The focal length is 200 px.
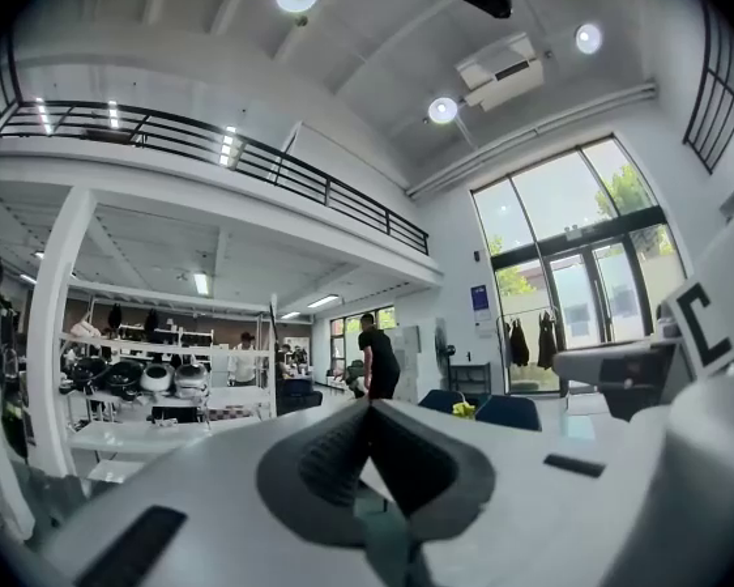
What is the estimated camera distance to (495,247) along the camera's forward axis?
3487mm

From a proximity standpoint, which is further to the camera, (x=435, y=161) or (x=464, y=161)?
(x=435, y=161)

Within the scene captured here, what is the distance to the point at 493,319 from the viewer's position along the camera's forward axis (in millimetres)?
3170

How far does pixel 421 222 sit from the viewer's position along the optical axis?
4.716 meters

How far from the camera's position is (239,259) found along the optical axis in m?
2.884

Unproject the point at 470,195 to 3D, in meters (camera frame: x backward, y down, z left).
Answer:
(-3.880, -2.226, -2.310)

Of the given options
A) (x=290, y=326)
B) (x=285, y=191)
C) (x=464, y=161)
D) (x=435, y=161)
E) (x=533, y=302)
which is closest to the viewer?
(x=285, y=191)

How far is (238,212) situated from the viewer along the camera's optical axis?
63.99 inches

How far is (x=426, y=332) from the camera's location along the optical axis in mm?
3889

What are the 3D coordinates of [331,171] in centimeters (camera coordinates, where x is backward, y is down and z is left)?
(-306.6, -207.9, 61.6)

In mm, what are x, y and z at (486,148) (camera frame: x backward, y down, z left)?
(-3075, -2926, -2348)

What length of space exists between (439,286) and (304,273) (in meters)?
2.777

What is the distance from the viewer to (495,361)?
117.38 inches

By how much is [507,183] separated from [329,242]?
4.058 metres

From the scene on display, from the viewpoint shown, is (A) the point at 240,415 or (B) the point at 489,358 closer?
(A) the point at 240,415

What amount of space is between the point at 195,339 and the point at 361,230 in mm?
5695

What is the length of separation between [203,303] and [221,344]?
491.1 cm

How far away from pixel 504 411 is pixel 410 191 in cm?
473.0

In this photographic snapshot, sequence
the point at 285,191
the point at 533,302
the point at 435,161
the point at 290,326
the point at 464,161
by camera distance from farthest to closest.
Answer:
the point at 290,326 > the point at 435,161 > the point at 464,161 > the point at 533,302 > the point at 285,191

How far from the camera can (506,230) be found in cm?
337.3

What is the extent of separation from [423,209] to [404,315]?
2.736 metres

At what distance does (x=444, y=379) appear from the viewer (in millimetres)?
3291

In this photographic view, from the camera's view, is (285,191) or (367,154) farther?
(367,154)
